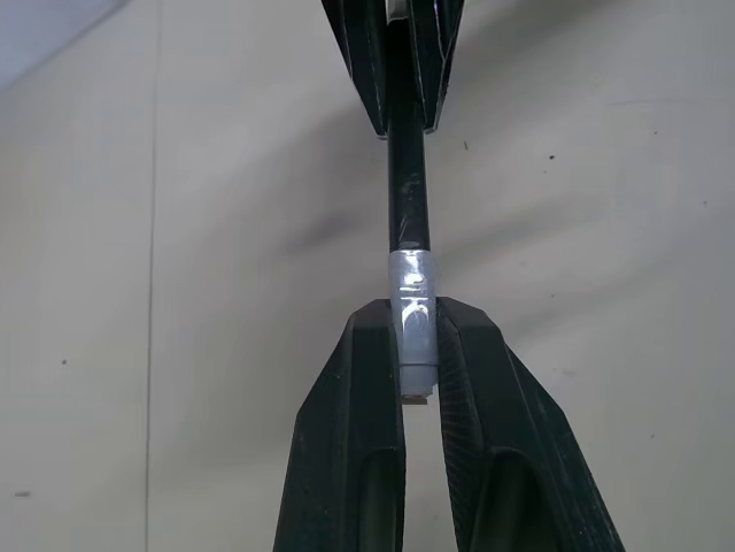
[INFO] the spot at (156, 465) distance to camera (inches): 9.3
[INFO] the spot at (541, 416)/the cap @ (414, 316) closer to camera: spot at (541, 416)
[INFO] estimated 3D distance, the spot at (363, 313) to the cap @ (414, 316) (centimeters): 1.1
